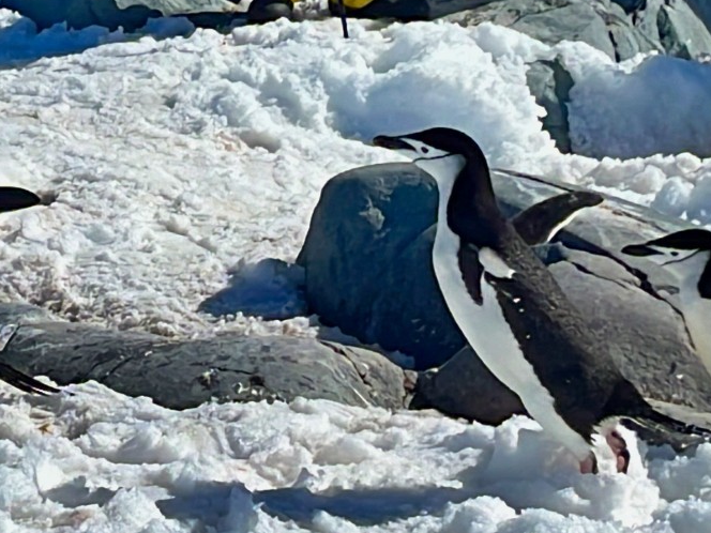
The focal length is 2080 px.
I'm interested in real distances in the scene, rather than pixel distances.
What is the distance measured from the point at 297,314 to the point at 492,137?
1.36 m

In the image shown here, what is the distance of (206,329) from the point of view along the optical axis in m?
5.02

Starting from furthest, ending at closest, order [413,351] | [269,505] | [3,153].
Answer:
[3,153] → [413,351] → [269,505]

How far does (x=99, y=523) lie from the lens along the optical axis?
3530mm

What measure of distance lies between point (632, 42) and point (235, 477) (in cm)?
381

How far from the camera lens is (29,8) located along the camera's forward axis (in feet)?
24.7

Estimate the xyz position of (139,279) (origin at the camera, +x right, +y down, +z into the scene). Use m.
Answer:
(-0.55, 0.03, 5.27)

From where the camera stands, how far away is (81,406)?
4121 mm

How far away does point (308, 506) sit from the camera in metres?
3.68

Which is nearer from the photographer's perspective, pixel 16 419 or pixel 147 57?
pixel 16 419

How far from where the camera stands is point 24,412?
162 inches

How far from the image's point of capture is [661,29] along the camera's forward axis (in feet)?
24.5

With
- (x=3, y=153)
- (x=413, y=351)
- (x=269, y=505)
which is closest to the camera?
(x=269, y=505)

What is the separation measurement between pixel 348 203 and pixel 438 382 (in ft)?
2.48

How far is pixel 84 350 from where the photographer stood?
4558 millimetres

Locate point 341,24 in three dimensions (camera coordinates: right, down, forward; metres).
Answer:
(-0.05, -0.81, 6.94)

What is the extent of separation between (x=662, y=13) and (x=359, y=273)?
282 cm

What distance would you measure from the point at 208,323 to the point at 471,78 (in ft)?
5.79

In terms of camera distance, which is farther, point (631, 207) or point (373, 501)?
point (631, 207)

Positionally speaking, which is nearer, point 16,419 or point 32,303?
point 16,419

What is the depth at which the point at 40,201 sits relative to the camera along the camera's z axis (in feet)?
13.7

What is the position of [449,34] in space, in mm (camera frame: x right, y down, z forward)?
(304, -754, 6770)

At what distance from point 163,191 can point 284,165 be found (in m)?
0.47
